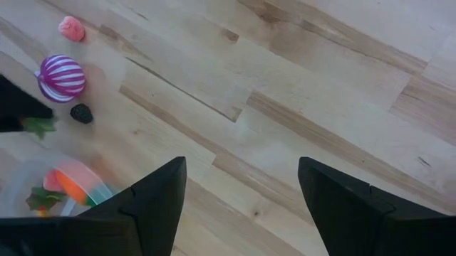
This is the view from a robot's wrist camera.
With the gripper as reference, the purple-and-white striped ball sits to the left.
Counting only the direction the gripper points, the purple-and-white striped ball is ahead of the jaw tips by 0.178 metres.
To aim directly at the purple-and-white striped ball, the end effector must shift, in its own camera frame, up.
